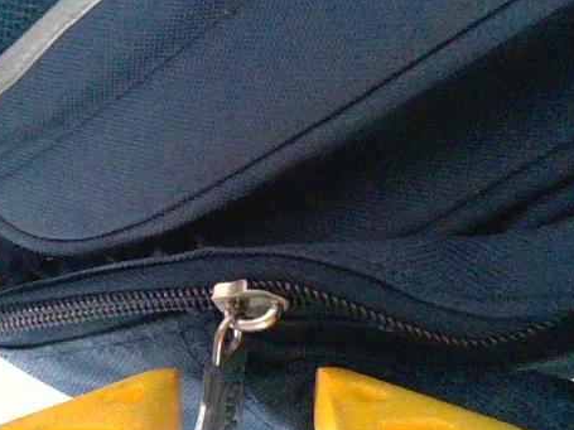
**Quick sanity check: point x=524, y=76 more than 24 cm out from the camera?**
no

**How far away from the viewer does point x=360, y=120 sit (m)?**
0.097

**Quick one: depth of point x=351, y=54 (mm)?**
94

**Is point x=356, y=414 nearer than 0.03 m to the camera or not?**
no

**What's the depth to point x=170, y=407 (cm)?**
8.2

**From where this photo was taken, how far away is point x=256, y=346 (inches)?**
4.3

